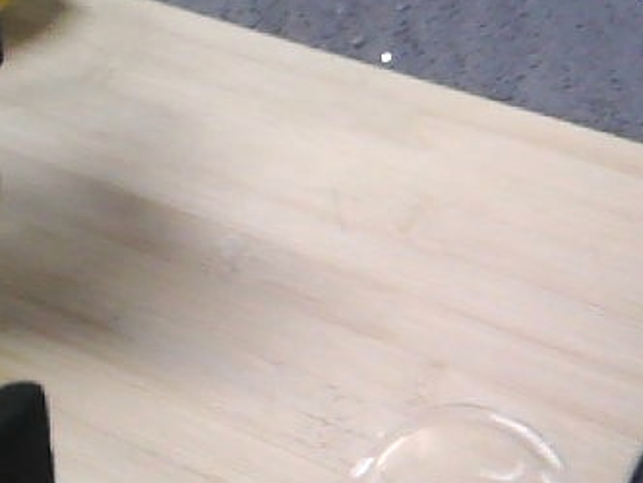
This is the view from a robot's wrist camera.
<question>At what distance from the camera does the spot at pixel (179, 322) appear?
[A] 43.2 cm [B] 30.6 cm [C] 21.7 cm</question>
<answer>B</answer>
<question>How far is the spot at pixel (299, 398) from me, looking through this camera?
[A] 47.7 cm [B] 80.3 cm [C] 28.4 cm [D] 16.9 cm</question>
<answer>C</answer>
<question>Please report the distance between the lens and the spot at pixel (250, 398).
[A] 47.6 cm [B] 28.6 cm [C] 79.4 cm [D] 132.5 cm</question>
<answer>B</answer>
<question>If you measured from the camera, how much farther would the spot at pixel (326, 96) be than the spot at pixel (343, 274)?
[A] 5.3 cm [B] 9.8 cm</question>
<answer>A</answer>
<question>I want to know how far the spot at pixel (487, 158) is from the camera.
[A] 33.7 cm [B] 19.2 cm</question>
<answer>A</answer>
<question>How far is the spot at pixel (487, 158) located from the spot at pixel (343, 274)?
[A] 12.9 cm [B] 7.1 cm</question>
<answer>B</answer>
